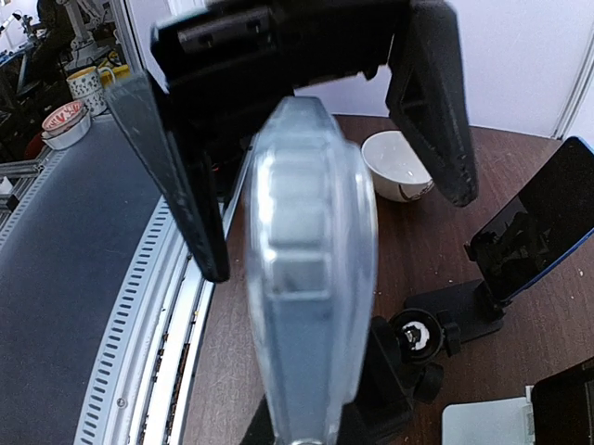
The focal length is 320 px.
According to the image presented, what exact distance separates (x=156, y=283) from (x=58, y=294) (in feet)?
0.544

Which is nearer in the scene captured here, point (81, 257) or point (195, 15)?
point (195, 15)

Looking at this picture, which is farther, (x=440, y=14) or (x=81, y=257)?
(x=81, y=257)

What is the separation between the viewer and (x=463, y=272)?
14.23 inches

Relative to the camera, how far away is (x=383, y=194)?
432mm

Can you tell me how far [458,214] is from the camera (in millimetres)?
423

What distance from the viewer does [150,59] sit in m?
0.577

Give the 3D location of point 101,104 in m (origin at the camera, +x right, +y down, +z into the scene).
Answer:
(-0.523, -0.303, 0.670)

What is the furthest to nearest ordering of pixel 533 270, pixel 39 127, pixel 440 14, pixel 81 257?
pixel 39 127 > pixel 81 257 > pixel 533 270 > pixel 440 14

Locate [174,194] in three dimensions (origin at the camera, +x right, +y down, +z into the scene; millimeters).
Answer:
(-38, -8, 89)

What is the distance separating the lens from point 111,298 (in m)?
0.349

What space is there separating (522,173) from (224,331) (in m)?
0.561

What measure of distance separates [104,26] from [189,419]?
1.294 meters

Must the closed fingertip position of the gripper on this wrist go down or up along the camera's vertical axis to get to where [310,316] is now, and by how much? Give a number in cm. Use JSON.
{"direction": "up", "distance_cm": 4.4}

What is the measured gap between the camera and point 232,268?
0.379 m

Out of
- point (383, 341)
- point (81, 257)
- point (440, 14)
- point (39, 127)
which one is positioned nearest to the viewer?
point (440, 14)

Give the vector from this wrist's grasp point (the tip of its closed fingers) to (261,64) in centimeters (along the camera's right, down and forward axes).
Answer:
(-1.7, -11.6, 2.0)

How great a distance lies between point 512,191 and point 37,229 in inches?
32.92

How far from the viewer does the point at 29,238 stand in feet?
1.361

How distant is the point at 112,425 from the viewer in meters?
0.246

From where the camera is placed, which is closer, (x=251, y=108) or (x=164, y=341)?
(x=251, y=108)

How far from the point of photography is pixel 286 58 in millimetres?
113

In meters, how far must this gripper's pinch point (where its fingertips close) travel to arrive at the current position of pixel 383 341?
0.040

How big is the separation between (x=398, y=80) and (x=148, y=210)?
431mm

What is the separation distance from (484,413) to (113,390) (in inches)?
15.65

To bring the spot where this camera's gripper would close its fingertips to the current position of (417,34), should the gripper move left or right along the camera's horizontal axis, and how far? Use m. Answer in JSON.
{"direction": "right", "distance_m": 0.038}

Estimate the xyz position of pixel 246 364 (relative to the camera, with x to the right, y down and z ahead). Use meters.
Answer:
(-0.058, 0.151, 0.302)
